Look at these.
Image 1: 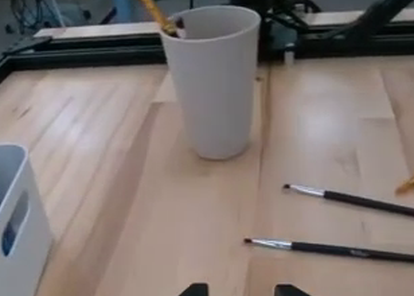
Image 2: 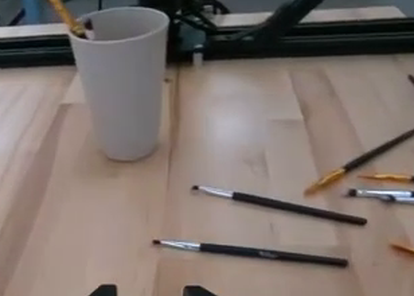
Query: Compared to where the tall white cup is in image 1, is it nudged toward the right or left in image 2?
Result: left
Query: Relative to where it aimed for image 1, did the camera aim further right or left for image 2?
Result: right
